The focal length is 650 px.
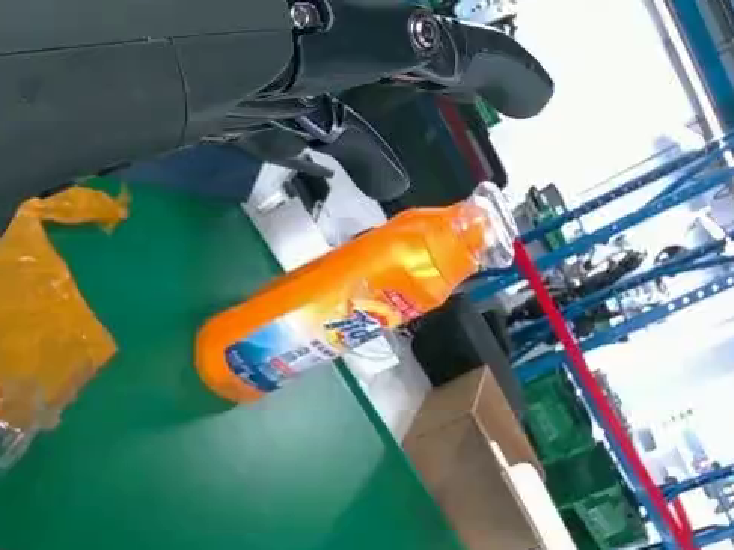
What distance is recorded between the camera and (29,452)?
1.283ft

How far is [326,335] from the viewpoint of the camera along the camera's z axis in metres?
0.536

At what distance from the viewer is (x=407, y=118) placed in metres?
1.656

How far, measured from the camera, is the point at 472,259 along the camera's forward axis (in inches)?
19.91

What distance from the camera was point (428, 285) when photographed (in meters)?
0.506
